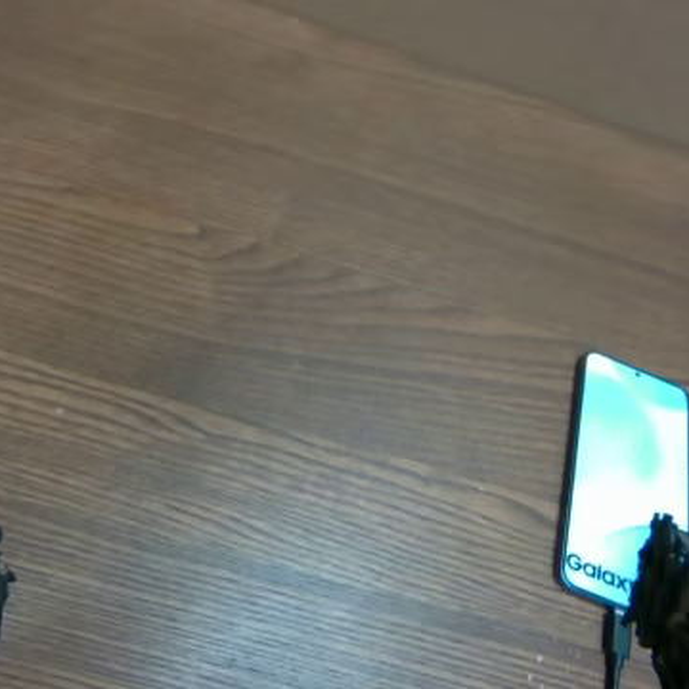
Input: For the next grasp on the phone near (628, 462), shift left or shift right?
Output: right
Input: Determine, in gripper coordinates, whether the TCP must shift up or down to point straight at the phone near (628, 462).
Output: down
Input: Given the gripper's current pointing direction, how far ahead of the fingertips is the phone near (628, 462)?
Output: approximately 23.1 centimeters
